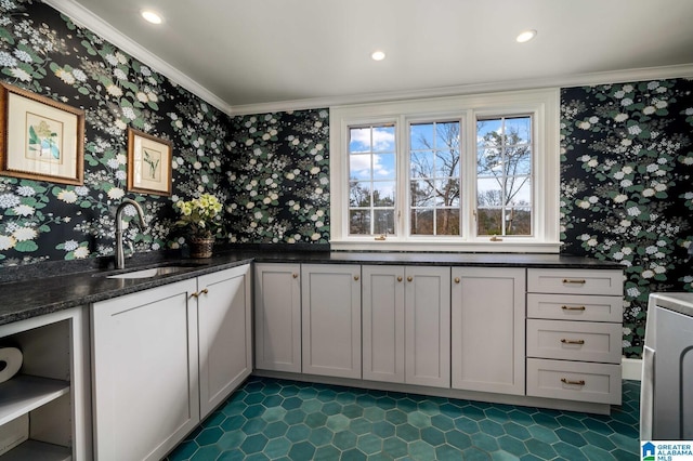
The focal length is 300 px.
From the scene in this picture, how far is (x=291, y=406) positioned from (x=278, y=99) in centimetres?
255

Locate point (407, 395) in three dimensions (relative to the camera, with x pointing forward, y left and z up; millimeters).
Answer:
(2078, -426, -1149)

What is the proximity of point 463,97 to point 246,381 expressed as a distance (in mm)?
2910

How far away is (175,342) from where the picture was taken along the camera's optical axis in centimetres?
153

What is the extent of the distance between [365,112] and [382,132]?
0.25 m

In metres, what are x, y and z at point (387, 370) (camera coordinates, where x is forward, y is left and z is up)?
(2.09, -0.28, -0.98)

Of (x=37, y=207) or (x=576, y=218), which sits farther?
(x=576, y=218)

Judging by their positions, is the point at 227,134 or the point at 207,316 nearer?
the point at 207,316

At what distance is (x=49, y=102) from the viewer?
59.1 inches

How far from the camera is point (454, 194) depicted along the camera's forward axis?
2.71m

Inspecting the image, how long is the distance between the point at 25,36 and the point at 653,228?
159 inches

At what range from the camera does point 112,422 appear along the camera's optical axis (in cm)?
119

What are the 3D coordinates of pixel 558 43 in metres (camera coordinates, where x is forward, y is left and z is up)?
(1.94, -1.38, 1.21)

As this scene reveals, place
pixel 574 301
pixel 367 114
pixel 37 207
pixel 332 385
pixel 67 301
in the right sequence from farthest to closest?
pixel 367 114 > pixel 332 385 > pixel 574 301 > pixel 37 207 > pixel 67 301

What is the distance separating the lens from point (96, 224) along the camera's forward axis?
5.71 ft

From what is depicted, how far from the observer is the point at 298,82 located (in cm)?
250

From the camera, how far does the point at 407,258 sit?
2.27m

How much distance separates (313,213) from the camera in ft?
9.37

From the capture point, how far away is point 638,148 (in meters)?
2.28

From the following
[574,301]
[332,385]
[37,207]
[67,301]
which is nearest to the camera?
[67,301]

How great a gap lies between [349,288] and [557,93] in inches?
89.8

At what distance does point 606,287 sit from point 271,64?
2.70 meters

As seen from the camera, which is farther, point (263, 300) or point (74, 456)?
point (263, 300)
